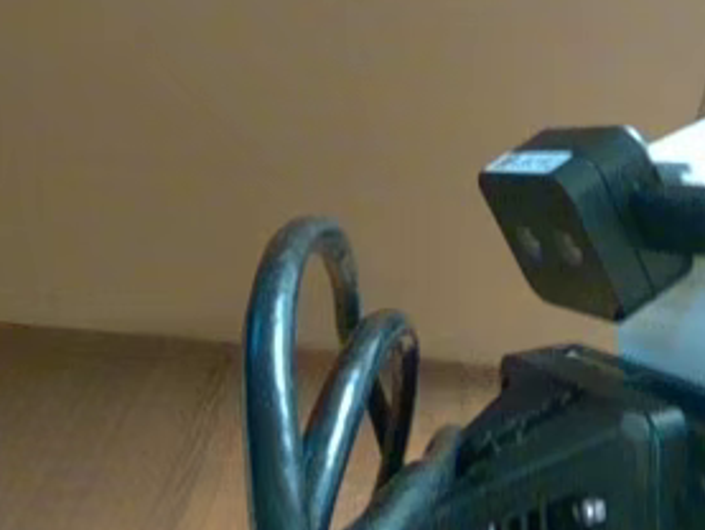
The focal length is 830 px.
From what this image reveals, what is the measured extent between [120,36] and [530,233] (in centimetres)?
65.4

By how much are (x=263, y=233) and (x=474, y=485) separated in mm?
675

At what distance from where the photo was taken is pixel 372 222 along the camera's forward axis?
83.7 cm

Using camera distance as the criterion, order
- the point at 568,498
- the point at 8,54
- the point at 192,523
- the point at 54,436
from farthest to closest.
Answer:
the point at 8,54 → the point at 54,436 → the point at 192,523 → the point at 568,498

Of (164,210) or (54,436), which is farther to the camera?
(164,210)

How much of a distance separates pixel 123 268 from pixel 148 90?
19.7 centimetres

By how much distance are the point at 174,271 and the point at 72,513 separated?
302 millimetres

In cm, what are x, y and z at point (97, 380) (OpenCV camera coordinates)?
(-26.3, 11.9, 83.1)

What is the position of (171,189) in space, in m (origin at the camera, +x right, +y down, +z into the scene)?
(-0.185, -0.075, 0.841)

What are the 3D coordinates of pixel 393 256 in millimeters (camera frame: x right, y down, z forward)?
(40, -8, 850)

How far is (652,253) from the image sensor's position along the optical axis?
7.71 inches

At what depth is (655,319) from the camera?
0.702 feet

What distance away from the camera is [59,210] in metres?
0.862

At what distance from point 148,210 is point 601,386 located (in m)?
0.704

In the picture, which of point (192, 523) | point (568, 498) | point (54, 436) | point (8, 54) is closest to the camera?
point (568, 498)

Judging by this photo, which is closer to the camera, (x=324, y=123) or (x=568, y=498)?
(x=568, y=498)

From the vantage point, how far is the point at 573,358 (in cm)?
23.9

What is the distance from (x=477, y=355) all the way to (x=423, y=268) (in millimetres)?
115

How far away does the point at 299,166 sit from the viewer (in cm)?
81.9

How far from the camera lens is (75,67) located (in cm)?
79.7

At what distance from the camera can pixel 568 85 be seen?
763 millimetres

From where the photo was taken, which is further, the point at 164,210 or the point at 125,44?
the point at 164,210

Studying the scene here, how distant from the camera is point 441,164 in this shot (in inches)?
31.68
